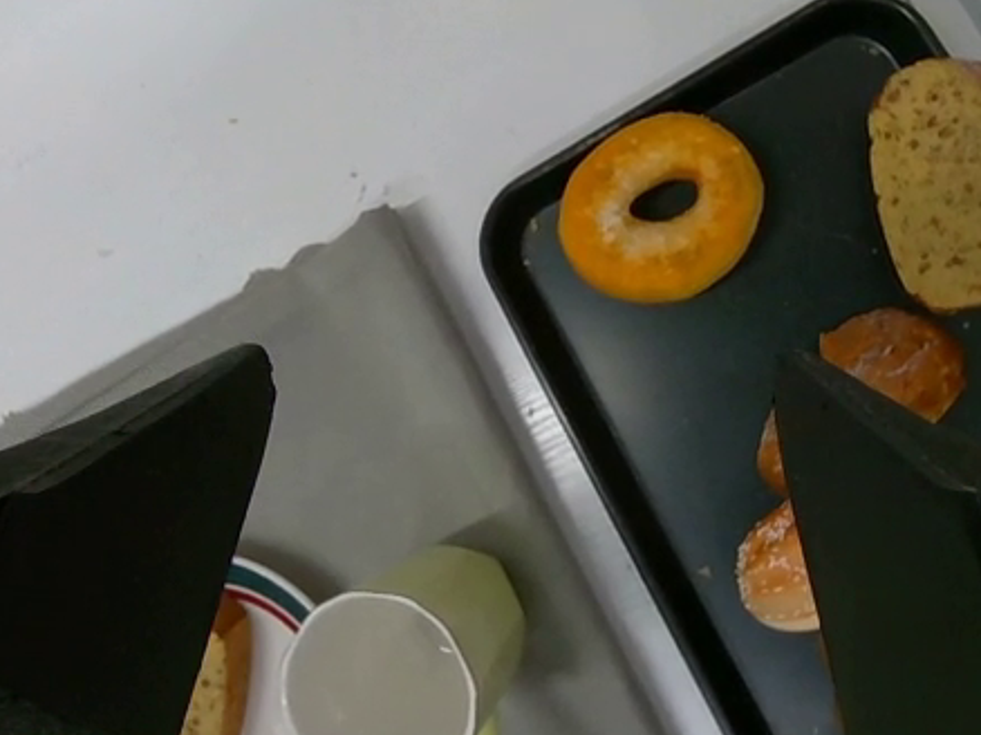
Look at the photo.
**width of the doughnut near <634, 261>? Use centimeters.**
9.7 centimeters

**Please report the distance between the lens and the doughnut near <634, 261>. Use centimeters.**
41.3 centimeters

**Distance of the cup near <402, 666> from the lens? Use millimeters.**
352 millimeters

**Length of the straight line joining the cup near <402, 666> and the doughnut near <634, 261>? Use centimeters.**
20.0 centimeters

